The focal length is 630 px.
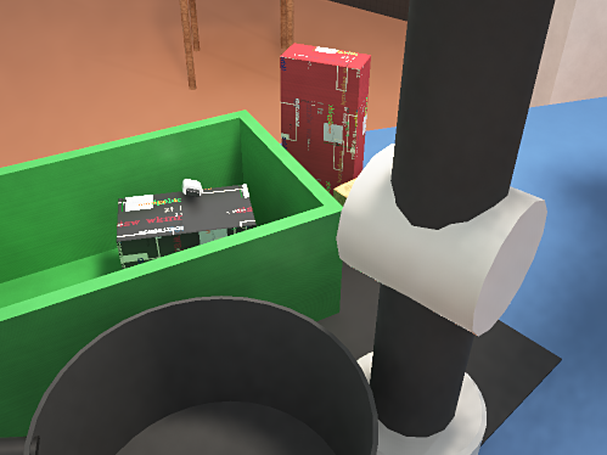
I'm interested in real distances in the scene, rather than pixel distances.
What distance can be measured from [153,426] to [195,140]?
281 mm

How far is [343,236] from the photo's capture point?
37.2cm

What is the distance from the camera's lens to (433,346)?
39.1 centimetres

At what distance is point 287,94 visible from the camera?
66.8cm

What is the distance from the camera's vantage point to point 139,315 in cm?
43.0

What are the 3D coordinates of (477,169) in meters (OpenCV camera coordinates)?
(0.086, -0.029, 0.311)

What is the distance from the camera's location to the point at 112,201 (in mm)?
627

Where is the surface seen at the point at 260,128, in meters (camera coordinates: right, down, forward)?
(-0.042, -0.099, 0.627)

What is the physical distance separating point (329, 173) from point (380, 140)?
0.564ft

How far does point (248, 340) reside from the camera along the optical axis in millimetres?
466

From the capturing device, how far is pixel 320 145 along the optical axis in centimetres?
69.0

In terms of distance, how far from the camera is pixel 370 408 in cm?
37.5

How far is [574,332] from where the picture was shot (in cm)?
57.9

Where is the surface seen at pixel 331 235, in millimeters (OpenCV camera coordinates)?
(23, 6, 529)
